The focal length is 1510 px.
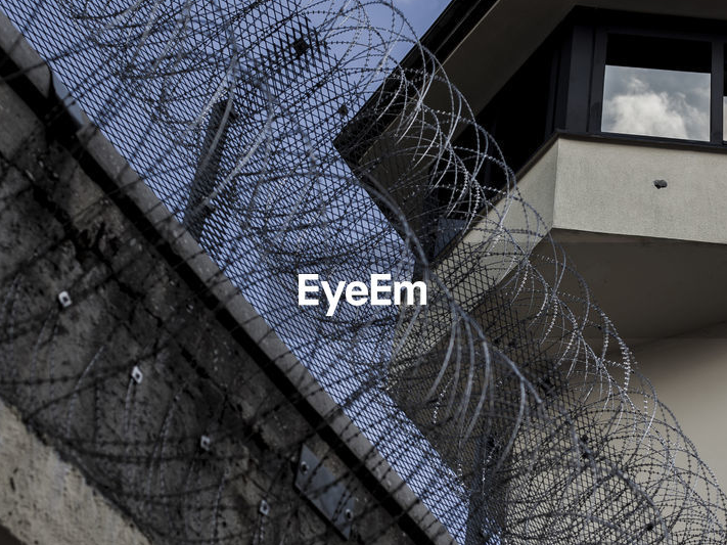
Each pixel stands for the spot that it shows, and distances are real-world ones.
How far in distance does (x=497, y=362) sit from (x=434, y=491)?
1.44ft

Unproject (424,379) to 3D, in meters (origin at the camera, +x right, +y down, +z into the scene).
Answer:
(0.16, 0.28, 3.96)

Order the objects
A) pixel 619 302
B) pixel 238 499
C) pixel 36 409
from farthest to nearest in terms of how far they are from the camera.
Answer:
pixel 619 302, pixel 238 499, pixel 36 409

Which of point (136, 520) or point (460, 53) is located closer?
point (136, 520)

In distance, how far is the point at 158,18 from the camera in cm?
355

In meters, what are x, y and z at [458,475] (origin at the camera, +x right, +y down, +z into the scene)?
(0.26, 0.55, 4.11)

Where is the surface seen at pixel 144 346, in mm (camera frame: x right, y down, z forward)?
(-510, 172, 3579)

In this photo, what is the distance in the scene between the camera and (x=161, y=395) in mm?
3602

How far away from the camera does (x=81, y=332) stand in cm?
336

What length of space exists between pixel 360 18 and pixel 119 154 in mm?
1020

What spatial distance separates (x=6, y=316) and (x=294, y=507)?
112 centimetres

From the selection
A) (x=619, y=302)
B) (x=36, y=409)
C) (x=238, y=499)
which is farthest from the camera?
(x=619, y=302)

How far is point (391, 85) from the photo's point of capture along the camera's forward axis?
5.40m

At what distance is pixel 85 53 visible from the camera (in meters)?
3.49

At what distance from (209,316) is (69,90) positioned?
66 centimetres

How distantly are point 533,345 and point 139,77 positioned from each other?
6.55 ft

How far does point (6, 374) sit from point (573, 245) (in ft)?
18.6

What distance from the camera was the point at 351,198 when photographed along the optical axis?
390cm

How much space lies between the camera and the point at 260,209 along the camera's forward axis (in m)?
3.74

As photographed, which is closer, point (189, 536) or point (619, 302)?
point (189, 536)

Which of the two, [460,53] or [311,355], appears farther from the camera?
[460,53]

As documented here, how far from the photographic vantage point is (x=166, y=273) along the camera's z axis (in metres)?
3.66

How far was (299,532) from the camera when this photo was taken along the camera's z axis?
4012mm
